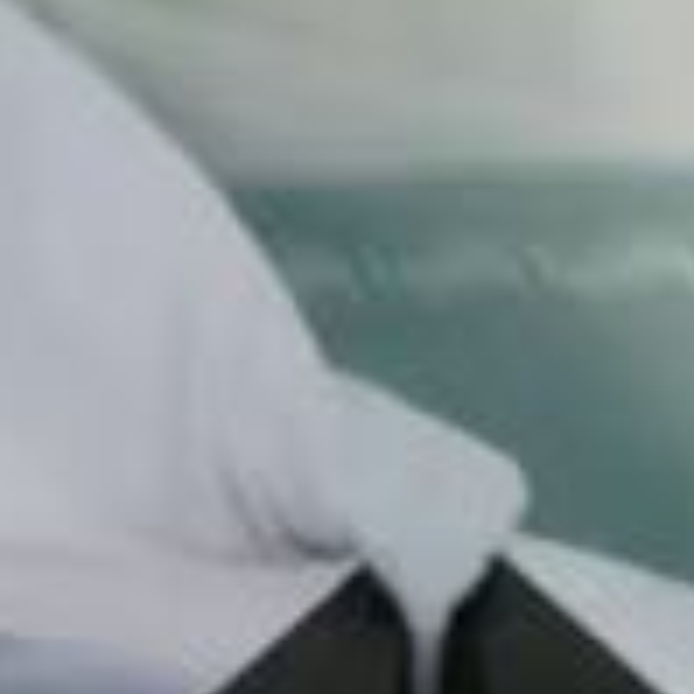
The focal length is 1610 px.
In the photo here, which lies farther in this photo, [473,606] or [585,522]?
[585,522]

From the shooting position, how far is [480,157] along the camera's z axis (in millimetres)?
327

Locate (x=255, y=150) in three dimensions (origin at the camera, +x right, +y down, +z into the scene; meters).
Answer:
(-0.019, -0.042, 0.342)

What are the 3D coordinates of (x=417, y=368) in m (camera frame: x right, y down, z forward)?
(0.015, 0.004, 0.340)

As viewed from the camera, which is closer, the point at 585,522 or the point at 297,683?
the point at 297,683

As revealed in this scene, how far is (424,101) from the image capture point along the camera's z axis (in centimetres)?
32.9

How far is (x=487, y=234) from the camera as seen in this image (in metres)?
0.330

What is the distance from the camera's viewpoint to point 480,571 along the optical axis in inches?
7.25

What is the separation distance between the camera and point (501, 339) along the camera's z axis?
33.3cm

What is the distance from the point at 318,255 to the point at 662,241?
7.3cm

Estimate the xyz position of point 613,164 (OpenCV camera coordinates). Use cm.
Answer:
(5.3, -3.7, 31.9)

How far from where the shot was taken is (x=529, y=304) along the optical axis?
32.9 cm

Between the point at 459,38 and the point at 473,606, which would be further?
the point at 459,38

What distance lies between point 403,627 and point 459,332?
172mm

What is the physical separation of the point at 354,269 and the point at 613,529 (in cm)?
7.7

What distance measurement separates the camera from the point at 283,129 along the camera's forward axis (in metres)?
0.340

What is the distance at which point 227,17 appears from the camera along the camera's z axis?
33.9 centimetres

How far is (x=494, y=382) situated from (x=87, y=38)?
0.116m

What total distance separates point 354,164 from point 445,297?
0.034 meters

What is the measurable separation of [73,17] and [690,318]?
148 millimetres

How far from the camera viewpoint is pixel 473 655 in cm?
16.1
